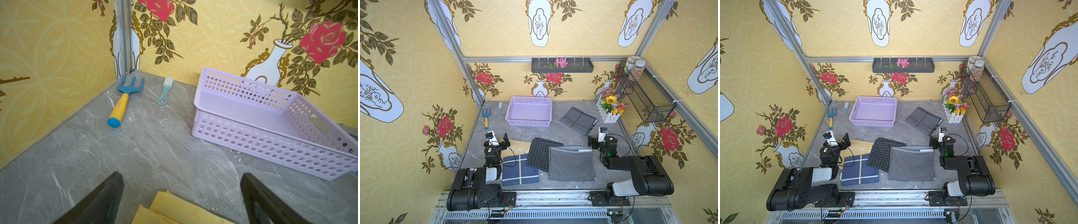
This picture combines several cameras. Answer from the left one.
Operator: Should the jaws be shifted right to match up with the rake located at (120,102)?
Robot: no
Operator: Should the jaws be shifted right to match up with the basket located at (271,147)?
Robot: yes
Operator: Is the gripper going to be short of the basket located at (271,147) even after moving 60 mm in the direction it points?
Robot: yes
